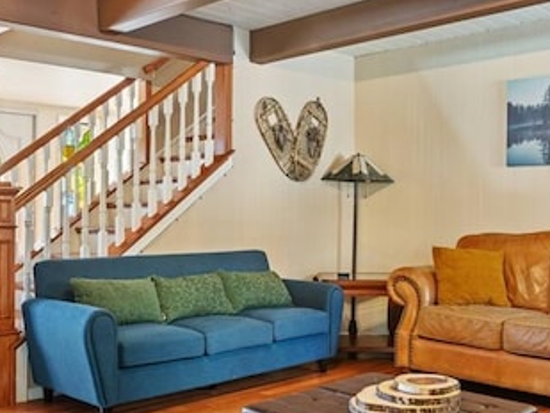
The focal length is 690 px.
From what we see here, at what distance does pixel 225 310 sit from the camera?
4.52m

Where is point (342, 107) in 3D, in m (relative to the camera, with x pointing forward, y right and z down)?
(6.20, 0.61, -0.89)

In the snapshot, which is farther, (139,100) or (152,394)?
(139,100)

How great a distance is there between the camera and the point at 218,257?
4951 millimetres

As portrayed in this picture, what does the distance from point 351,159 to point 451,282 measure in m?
1.61

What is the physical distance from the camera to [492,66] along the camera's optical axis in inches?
207

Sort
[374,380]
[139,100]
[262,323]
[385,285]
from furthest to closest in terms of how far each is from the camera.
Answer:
[139,100] → [385,285] → [262,323] → [374,380]

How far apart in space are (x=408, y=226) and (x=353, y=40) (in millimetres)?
1774

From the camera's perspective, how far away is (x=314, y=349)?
4.74 m

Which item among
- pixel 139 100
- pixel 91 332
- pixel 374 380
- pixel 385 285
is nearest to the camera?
pixel 374 380

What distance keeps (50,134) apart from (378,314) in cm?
306

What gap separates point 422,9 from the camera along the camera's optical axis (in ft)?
13.9

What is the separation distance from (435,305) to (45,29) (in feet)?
9.93

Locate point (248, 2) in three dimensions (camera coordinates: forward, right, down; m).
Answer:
(4.71, -0.18, -1.39)

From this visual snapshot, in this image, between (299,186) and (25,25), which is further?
(299,186)

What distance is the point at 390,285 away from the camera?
4750 millimetres

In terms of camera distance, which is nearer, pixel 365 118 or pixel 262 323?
pixel 262 323

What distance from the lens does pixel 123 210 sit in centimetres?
503

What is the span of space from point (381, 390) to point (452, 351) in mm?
1972

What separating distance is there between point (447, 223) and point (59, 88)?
12.8 feet

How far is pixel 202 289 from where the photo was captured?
4445mm

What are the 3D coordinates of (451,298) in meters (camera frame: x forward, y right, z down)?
(4.60, 1.18, 0.61)

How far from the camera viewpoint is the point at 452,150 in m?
5.48
